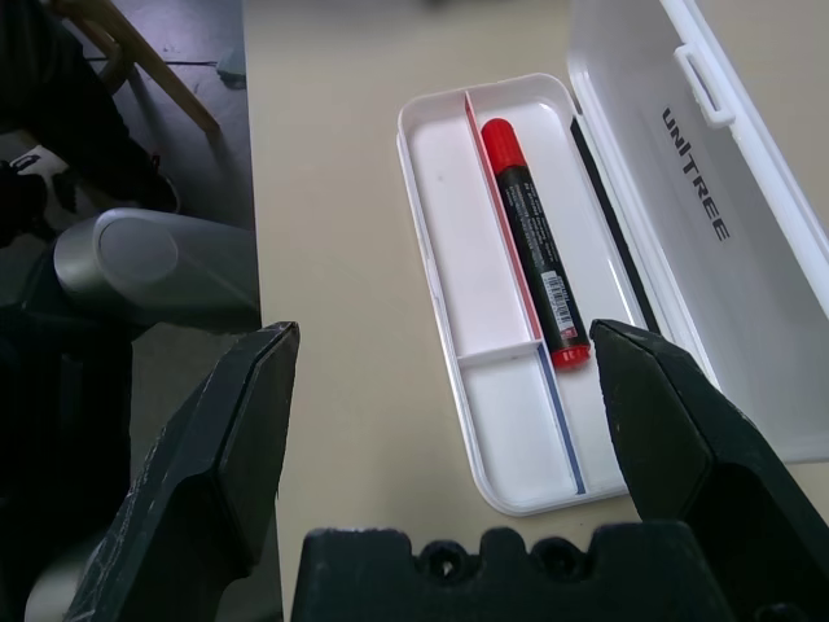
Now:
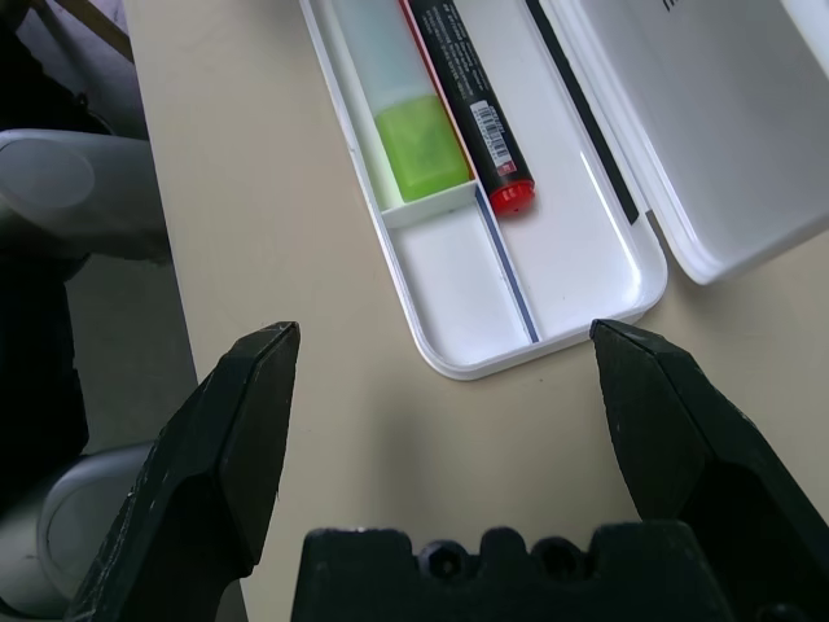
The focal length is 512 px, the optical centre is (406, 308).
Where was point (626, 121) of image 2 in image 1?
[674, 306]
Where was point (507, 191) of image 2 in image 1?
[567, 352]
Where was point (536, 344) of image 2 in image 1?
[583, 494]
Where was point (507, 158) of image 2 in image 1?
[569, 324]
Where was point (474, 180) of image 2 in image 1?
[540, 339]
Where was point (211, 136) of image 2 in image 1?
[312, 263]
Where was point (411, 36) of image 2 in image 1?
[494, 204]
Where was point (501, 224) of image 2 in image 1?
[558, 377]
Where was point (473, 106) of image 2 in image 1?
[544, 275]
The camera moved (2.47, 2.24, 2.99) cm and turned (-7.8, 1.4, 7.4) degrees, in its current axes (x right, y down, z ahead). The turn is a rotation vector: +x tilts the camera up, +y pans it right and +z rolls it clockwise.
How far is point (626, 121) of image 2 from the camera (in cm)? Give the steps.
In image 1: (674, 306)
Lens distortion: small
Corrected for the turn = (674, 306) rotated by (7.8, -1.4, -7.4) degrees = (655, 202)
Parallax in y = 202 - 121 = 81 px
Pixels from centre = 202 - 308 = -106 px
Depth = (focal length * move down - pixels from centre * move ahead) / parallax = (512 * 2.24 - (-106) * 2.99) / 81 = (1146.88 - (-316.94)) / 81 = 1463.82 / 81 = 18.1 cm
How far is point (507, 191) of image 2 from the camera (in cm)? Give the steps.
In image 1: (567, 352)
Lens distortion: small
Corrected for the turn = (567, 352) rotated by (7.8, -1.4, -7.4) degrees = (553, 262)
Parallax in y = 262 - 191 = 71 px
Pixels from centre = 262 - 308 = -46 px
Depth = (focal length * move down - pixels from centre * move ahead) / parallax = (512 * 2.24 - (-46) * 2.99) / 71 = (1146.88 - (-137.54)) / 71 = 1284.42 / 71 = 18.1 cm
